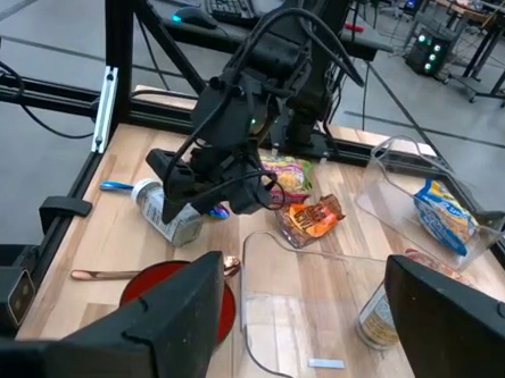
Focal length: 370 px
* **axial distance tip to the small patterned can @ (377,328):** 27.0 cm
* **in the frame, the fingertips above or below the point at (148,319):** above
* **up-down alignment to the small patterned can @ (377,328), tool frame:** down: 24.1 cm
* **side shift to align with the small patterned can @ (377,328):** right: 11.6 cm
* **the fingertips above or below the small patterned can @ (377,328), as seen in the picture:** above
